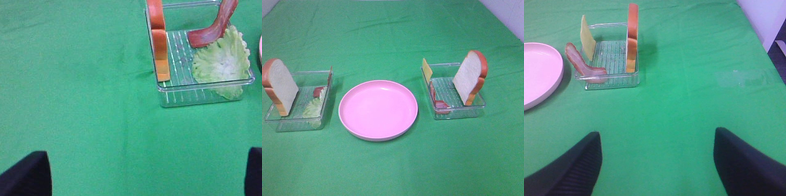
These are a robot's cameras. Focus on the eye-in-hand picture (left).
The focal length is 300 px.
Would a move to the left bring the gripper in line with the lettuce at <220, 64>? nope
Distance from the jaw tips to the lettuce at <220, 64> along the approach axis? 14 in
